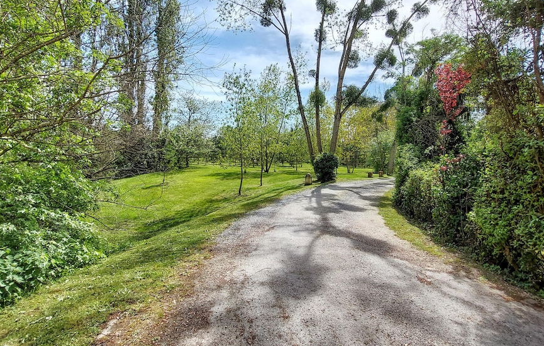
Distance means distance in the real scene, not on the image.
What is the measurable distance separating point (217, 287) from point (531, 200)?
472 cm

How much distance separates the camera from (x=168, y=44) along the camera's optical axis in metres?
4.18

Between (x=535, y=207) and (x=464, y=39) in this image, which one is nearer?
(x=535, y=207)

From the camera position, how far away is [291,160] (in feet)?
147

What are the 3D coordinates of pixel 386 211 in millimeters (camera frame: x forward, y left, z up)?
(8944, -4112, -1433)

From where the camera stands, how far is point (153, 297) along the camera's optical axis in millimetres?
3365

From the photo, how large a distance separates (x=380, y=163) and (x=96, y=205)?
28.7 m

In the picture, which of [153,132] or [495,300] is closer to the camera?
[495,300]

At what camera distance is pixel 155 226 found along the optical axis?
1010 centimetres

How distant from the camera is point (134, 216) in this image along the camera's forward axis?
11535 millimetres

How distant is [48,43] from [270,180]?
20159 millimetres

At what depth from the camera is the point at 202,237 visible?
6.13 meters

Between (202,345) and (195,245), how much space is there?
3185 millimetres

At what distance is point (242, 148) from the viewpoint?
16.3 meters

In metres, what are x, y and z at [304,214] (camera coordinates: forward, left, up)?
(8.29, -1.07, -1.41)

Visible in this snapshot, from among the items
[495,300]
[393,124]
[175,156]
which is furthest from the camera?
[393,124]

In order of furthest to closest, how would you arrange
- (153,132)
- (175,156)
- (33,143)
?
1. (175,156)
2. (153,132)
3. (33,143)

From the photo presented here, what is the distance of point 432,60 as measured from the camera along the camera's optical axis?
14519 mm

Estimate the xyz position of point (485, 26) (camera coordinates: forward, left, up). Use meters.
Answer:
(4.39, -3.62, 2.45)

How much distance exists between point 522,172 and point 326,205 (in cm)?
621

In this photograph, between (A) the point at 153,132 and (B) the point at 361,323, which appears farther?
(A) the point at 153,132

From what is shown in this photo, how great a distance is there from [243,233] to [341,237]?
2.43 metres

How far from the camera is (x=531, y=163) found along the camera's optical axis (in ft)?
11.8
